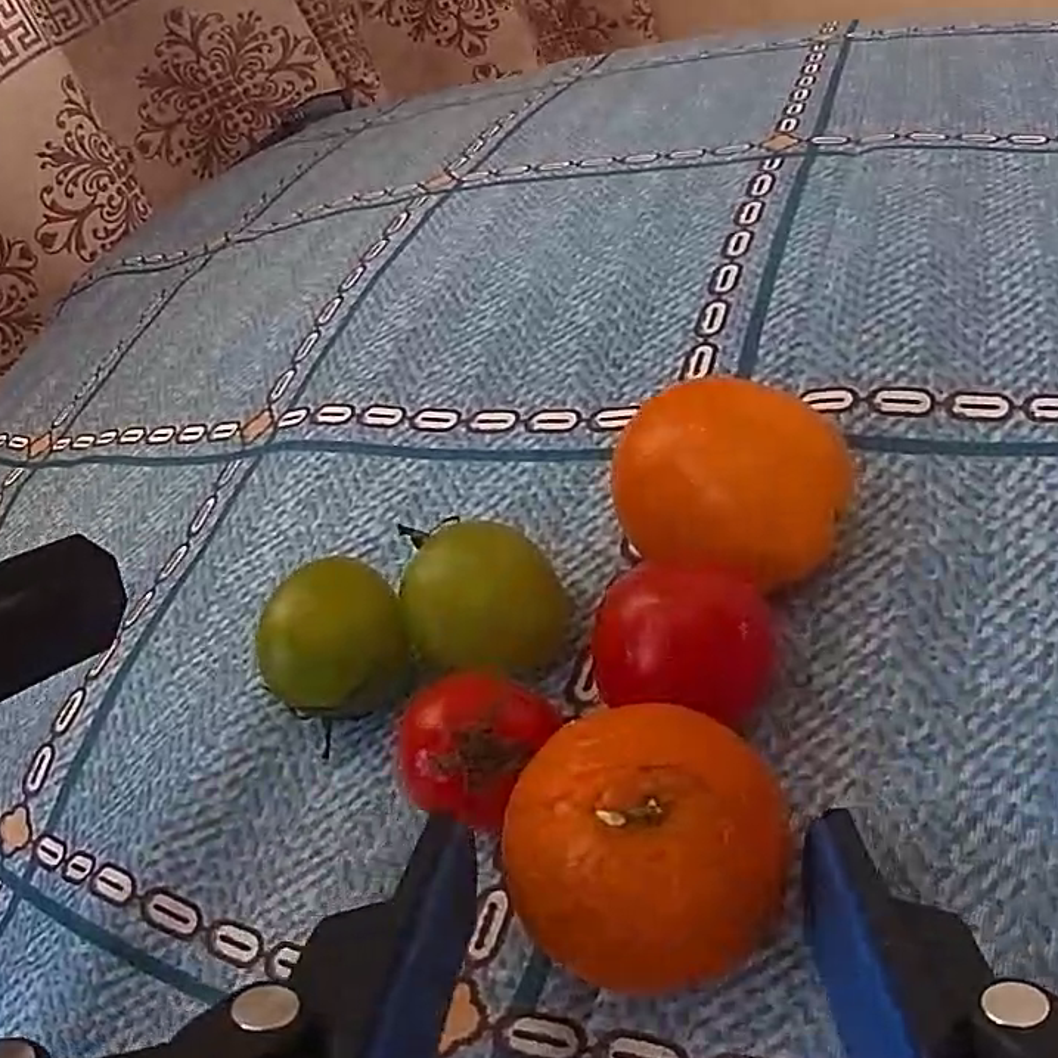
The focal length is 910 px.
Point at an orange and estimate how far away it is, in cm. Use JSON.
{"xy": [645, 830], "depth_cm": 10.5}
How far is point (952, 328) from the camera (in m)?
0.18
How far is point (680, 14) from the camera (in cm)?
90.1
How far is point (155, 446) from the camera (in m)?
0.26
